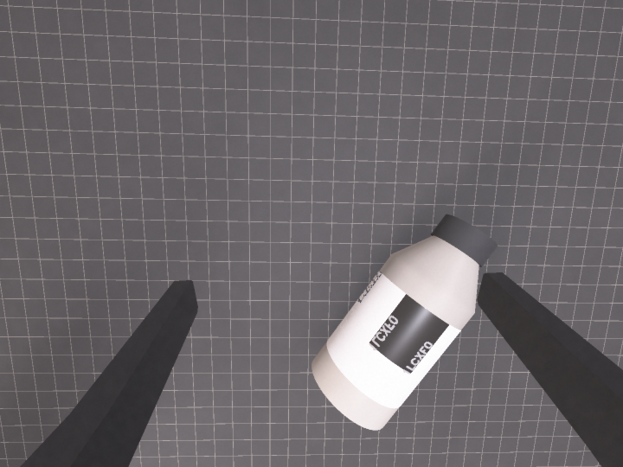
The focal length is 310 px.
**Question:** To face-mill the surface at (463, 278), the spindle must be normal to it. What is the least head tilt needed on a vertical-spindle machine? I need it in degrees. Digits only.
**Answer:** 29

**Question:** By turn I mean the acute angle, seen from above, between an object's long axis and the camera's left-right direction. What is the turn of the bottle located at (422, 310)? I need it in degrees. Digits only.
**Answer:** 55

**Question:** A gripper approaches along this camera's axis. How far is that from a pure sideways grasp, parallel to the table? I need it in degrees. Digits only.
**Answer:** 80

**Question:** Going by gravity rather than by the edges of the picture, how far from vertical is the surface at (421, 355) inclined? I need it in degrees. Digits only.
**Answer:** 77

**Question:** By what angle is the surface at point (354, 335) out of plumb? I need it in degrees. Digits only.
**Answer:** 29

